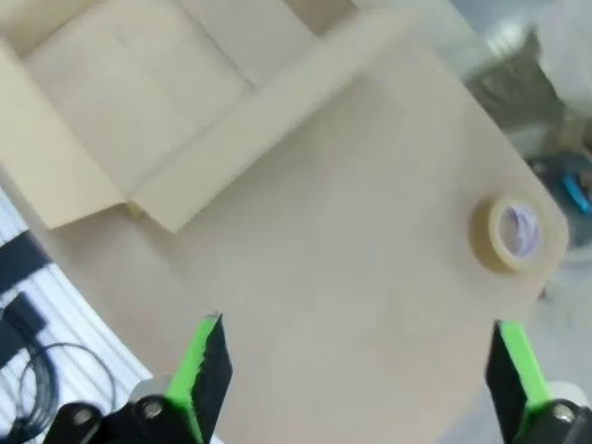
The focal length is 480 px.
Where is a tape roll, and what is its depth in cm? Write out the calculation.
Position in the image: (506, 231)
Opposite edges: (506, 196), (506, 272)
Apparent size = 272 - 196 = 76 px
True size ≈ 10.5 cm
Depth = focal length × true size / apparent size = 480 × 10.5 / 76 = 66.3 cm
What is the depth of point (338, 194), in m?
0.612
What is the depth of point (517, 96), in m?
1.180
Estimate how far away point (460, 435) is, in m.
1.555
